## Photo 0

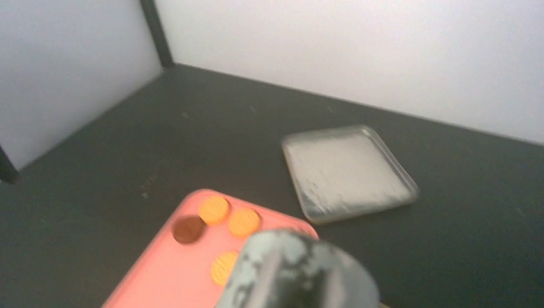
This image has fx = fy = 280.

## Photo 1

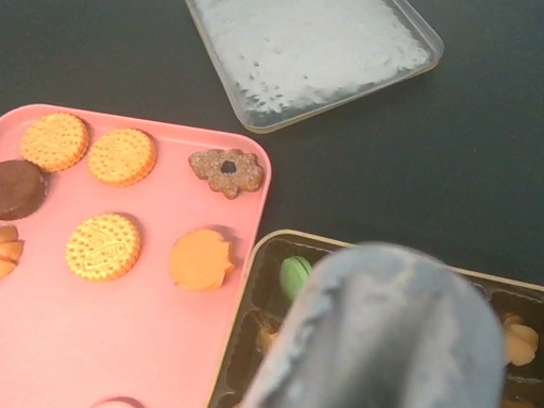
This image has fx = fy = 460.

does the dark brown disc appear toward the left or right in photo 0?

Left

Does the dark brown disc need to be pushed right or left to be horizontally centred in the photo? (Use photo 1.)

Right

